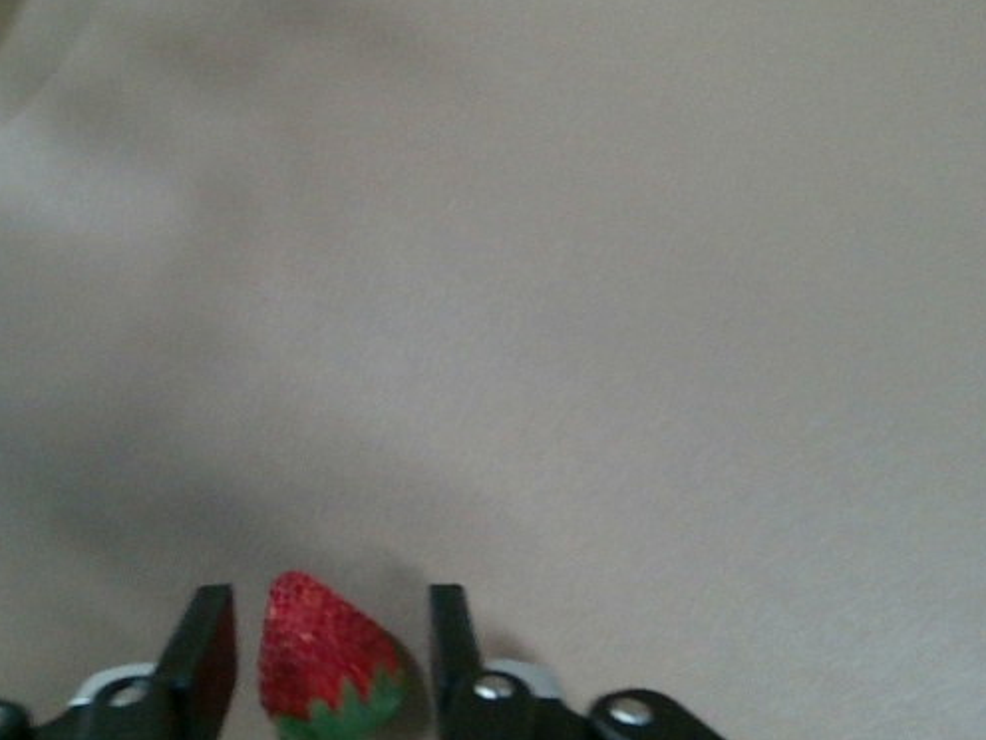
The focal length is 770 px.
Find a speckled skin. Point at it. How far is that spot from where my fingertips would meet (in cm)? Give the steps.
Where the fingertips would meet: at (330, 627), depth ≈ 16.4 cm
Speckled skin: at (325, 661), depth ≈ 15.4 cm
Forward = object depth − fingertip depth = 15.4 − 16.4 = -1.0 cm
Right of the fingertips ≈ 0.0 cm
Down from the fingertips ≈ 0.3 cm
Distance = √(forward² + right² + down²) = √((-1.0)² + 0.0² + 0.3²) = 1.0 cm
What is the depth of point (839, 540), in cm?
16.8
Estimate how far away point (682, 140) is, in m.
0.207
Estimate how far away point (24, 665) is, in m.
0.200
